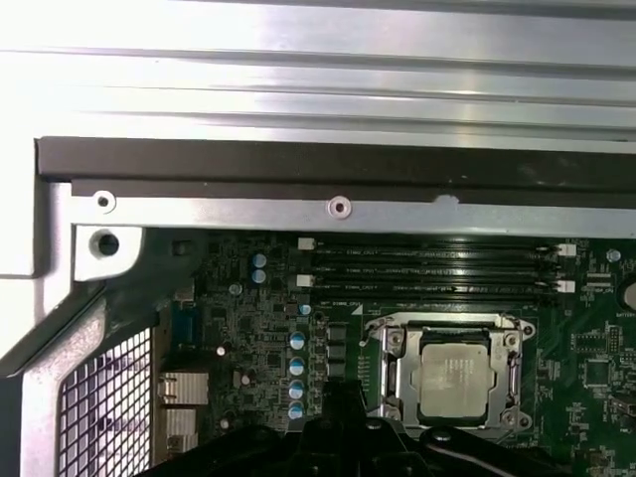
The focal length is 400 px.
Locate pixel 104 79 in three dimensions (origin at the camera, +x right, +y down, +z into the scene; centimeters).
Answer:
(-13.6, -10.5, 25.1)

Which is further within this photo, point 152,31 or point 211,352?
point 152,31

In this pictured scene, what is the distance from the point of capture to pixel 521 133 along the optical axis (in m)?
0.259

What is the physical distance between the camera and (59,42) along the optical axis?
0.818ft

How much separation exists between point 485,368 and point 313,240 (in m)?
0.125

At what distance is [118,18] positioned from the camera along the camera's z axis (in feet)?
0.819

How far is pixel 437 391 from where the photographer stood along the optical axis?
22.8 centimetres

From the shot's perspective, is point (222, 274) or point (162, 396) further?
point (222, 274)

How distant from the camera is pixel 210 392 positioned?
0.687 ft

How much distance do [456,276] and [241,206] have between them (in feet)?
0.596

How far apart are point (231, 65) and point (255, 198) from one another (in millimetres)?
203

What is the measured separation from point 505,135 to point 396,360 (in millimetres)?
162

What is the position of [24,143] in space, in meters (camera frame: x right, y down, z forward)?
(-0.060, -0.021, 0.081)

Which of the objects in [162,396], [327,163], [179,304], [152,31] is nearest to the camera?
[327,163]

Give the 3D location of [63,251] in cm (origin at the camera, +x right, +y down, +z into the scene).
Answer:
(-5.4, 0.2, 8.4)

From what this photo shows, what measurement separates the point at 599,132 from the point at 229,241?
25.3 centimetres

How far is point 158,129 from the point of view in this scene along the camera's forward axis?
0.827ft

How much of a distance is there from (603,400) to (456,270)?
12.3 centimetres

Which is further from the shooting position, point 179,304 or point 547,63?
point 547,63

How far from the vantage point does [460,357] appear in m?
0.227

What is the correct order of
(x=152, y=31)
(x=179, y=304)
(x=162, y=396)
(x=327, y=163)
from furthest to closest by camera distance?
(x=152, y=31)
(x=179, y=304)
(x=162, y=396)
(x=327, y=163)

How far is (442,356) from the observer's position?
22.7 centimetres

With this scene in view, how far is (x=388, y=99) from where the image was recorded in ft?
0.837
